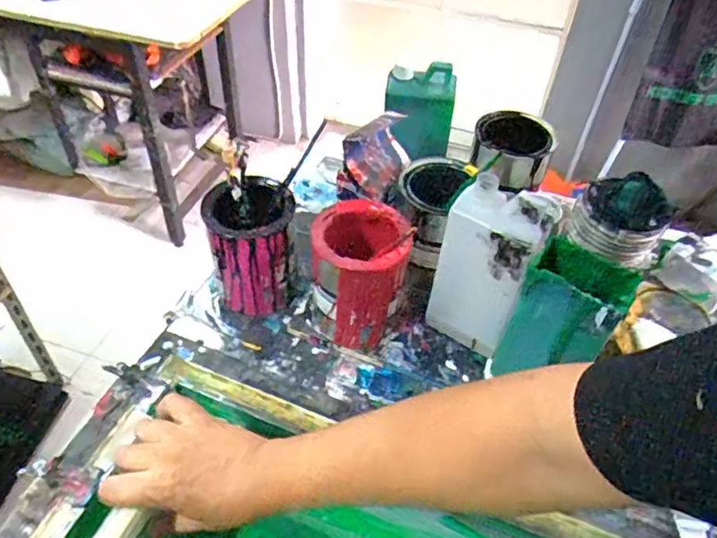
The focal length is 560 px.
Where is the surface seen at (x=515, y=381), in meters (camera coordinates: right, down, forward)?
(0.102, 0.073, 0.366)

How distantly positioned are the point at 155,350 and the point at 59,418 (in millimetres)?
1042

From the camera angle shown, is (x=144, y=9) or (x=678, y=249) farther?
(x=144, y=9)

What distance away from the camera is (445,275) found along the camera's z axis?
0.621m

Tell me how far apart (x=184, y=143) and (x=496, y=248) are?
1.601 m

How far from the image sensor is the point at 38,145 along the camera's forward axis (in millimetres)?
2243

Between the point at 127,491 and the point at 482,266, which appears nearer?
the point at 127,491

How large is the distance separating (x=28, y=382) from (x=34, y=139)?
1152mm

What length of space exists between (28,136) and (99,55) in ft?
2.906

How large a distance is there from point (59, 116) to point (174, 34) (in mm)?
463

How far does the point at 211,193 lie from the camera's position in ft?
2.118

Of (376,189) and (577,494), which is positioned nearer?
(577,494)

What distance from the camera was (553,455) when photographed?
335mm

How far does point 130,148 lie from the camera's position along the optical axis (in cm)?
187.2

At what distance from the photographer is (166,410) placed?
498 millimetres

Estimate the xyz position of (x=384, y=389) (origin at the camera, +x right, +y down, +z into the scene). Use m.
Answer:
(0.031, 0.141, 0.664)

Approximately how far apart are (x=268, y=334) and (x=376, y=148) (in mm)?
269

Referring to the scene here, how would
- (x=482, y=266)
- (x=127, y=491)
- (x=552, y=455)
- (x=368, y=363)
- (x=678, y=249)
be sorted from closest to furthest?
(x=552, y=455)
(x=127, y=491)
(x=482, y=266)
(x=368, y=363)
(x=678, y=249)

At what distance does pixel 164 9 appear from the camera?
5.821 ft

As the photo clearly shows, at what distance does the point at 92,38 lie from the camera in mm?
1515

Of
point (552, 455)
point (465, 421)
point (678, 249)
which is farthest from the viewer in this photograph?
point (678, 249)

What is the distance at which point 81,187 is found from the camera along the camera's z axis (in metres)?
2.383

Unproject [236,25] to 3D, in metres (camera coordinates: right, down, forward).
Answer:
(-0.421, -0.842, 1.952)
